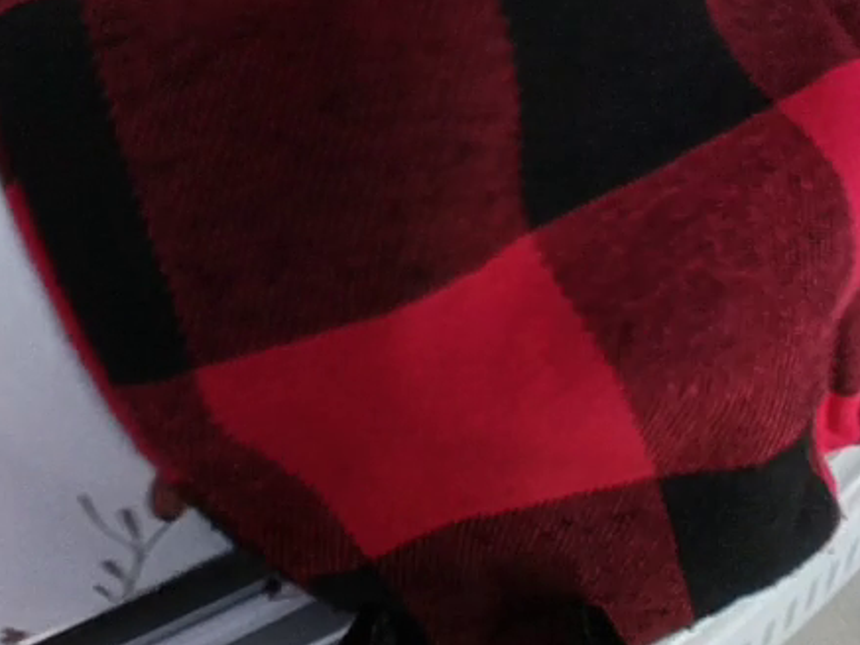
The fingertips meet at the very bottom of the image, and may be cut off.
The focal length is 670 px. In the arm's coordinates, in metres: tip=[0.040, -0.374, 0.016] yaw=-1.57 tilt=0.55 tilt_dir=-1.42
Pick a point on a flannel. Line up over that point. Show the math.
Flannel: pixel (492, 193)
Where the gripper would land: (482, 633)
Gap right in the picture ≈ 0.002 m
Gap up in the picture ≈ 0.067 m
Picture right, in the arm's axes = (cos(yaw), sin(yaw)) = (cos(-1.57), sin(-1.57)) = (0.001, -1.000)
Picture up, in the arm's axes = (-sin(yaw), cos(yaw)) = (1.000, 0.001)
Move = gap right × picture right + gap up × picture up = 0.002 × (0.001, -1.000) + 0.067 × (1.000, 0.001) = (0.067, -0.002) m
Target = tip + move = (0.040, -0.374) + (0.067, -0.002) = (0.107, -0.376) m
Length of the move = √(0.067² + (-0.002)²) = 0.067 m
Lined up before the move (within 0.02 m)? 0.067 ≥ 0.02, so no
